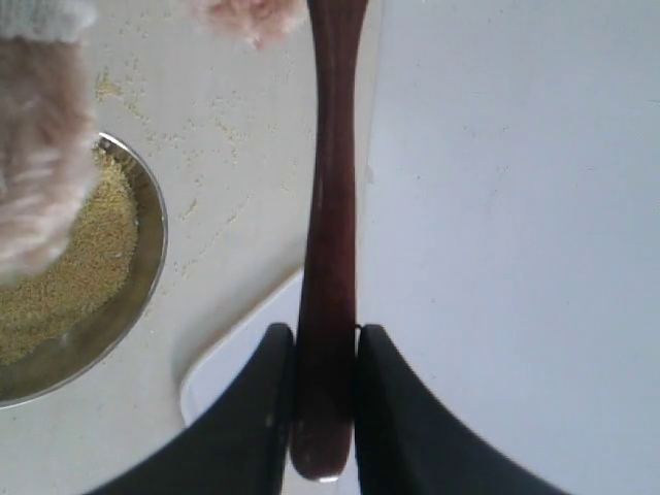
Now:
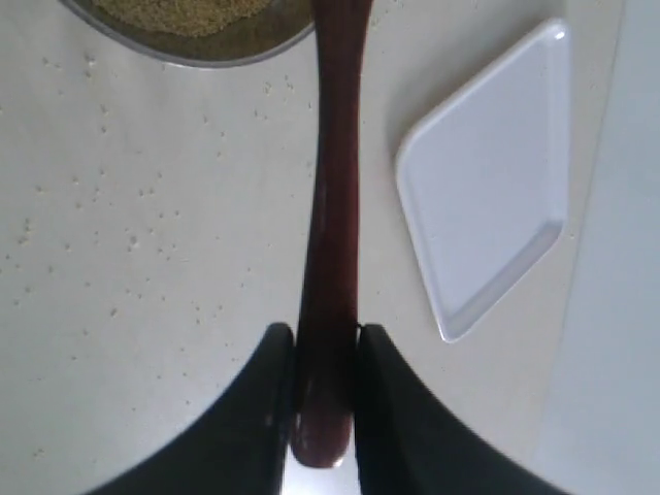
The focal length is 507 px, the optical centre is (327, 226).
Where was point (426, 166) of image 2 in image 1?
[209, 384]
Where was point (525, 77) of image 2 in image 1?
[289, 303]
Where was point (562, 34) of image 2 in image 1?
hidden
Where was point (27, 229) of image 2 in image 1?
out of view
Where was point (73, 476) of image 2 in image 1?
out of view
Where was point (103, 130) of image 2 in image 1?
out of view
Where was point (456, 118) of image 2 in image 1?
[234, 343]
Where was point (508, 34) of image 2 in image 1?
[274, 277]
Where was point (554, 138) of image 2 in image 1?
hidden
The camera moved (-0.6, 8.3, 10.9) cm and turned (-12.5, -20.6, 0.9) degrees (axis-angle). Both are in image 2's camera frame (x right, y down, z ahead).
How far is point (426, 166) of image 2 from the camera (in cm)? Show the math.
Match in image 1: (209, 384)
Lens distortion: small
Without the rotation = (209, 384) rotated by (12.5, 20.6, -0.9) degrees = (397, 266)
Parallax in y = 266 - 166 = 100 px
Pixels from centre = 266 - 226 = 40 px
Depth = (focal length * move down - pixels from centre * move ahead) / parallax = (507 * 8.3 - 40 * 10.9) / 100 = (4208.1 - 436) / 100 = 3772.1 / 100 = 37.7 cm
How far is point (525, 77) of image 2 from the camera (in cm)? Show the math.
Match in image 1: (289, 303)
Lens distortion: small
Without the rotation = (289, 303) rotated by (12.5, 20.6, -0.9) degrees = (476, 190)
Parallax in y = 190 - 77 = 113 px
Pixels from centre = 190 - 226 = -36 px
Depth = (focal length * move down - pixels from centre * move ahead) / parallax = (507 * 8.3 - (-36) * 10.9) / 113 = (4208.1 - (-392.4)) / 113 = 4600.5 / 113 = 40.7 cm
